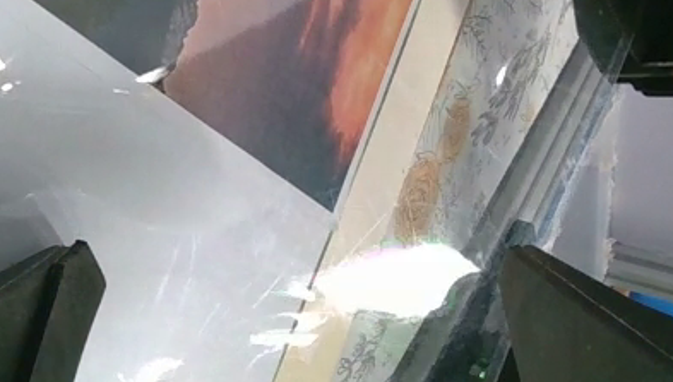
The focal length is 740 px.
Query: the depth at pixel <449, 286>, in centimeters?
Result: 36.1 centimeters
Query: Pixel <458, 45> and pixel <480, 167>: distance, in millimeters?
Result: 79 millimeters
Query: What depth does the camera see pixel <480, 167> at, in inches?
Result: 14.2 inches
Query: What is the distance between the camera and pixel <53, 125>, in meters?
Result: 0.137 meters
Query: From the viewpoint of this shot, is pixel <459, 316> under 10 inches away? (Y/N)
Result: N
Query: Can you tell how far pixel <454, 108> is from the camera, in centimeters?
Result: 31.7 centimeters
